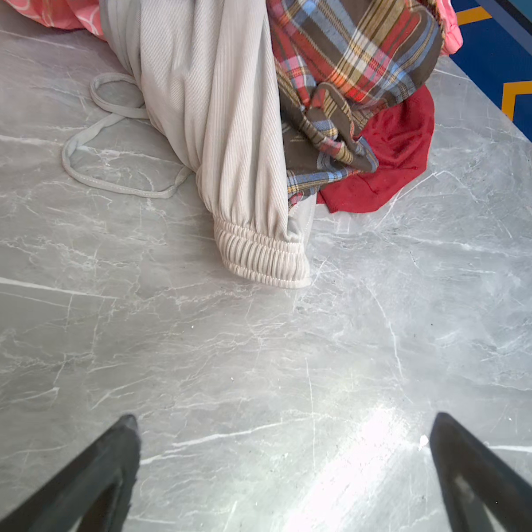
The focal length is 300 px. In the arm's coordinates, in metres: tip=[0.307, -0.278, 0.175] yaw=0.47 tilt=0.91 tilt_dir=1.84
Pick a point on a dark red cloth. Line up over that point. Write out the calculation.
Dark red cloth: pixel (399, 130)
Spot straight below the gripper: (236, 416)
Gap right in the picture ≈ 0.192 m
Gap up in the picture ≈ 0.316 m
Picture right, in the arm's axes = (cos(yaw), sin(yaw)) = (cos(0.47), sin(0.47)) = (0.892, 0.453)
Picture up, in the arm's axes = (-sin(yaw), cos(yaw)) = (-0.453, 0.892)
Move = gap right × picture right + gap up × picture up = 0.192 × (0.892, 0.453) + 0.316 × (-0.453, 0.892) = (0.028, 0.369) m
New position = tip + move = (0.307, -0.278) + (0.028, 0.369) = (0.335, 0.091) m
Distance to move = √(0.028² + 0.369²) = 0.370 m
Lined up before moving (within 0.02 m)? 0.370 ≥ 0.02, so no
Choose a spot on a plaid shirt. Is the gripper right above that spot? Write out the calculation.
Plaid shirt: pixel (355, 50)
Spot straight below the gripper: (236, 416)
Gap right in the picture ≈ 0.067 m
Gap up in the picture ≈ 0.253 m
Picture right, in the arm's axes = (cos(yaw), sin(yaw)) = (cos(0.47), sin(0.47)) = (0.892, 0.453)
Picture up, in the arm's axes = (-sin(yaw), cos(yaw)) = (-0.453, 0.892)
Move = gap right × picture right + gap up × picture up = 0.067 × (0.892, 0.453) + 0.253 × (-0.453, 0.892) = (-0.055, 0.256) m
New position = tip + move = (0.307, -0.278) + (-0.055, 0.256) = (0.252, -0.022) m
Distance to move = √((-0.055)² + 0.256²) = 0.262 m
Lined up (within 0.02 m)? 0.262 ≥ 0.02, so no
